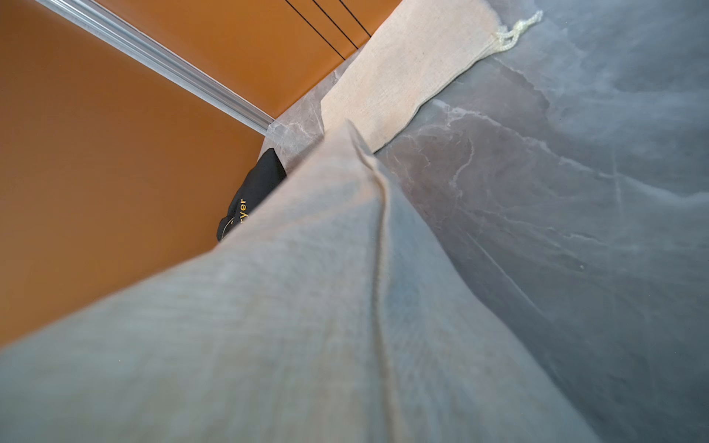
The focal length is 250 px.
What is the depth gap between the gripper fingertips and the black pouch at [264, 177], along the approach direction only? 0.274 metres
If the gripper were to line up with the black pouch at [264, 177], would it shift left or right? left
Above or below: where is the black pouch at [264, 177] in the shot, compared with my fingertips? above
